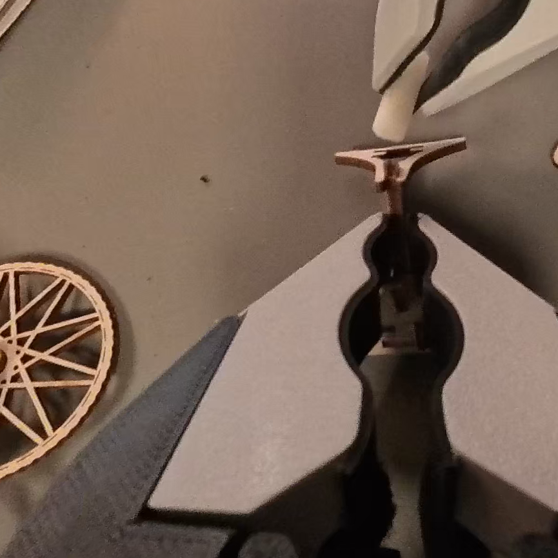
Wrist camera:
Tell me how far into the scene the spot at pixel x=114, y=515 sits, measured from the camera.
71mm

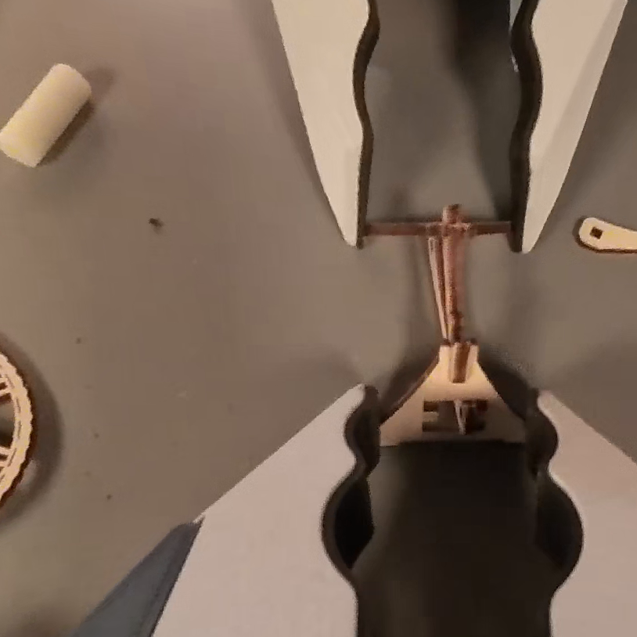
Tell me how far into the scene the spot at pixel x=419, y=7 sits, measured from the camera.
218mm

